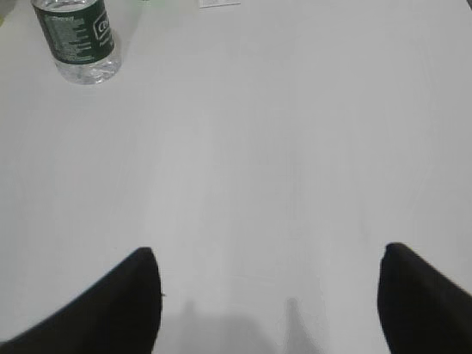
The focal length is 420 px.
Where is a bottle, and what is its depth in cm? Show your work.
Location: (75, 25)
Edge pixels: (49, 46), (110, 28)
Size in the image = sqrt((110 - 49)^2 + (46 - 28)^2) = 64 px
True size ≈ 5.4 cm
Distance from the camera = focal length * true size / size in the image = 420 * 5.4 / 64 = 35.4 cm
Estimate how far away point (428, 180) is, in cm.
35.4
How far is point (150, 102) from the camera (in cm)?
39.1
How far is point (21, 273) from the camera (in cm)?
28.2
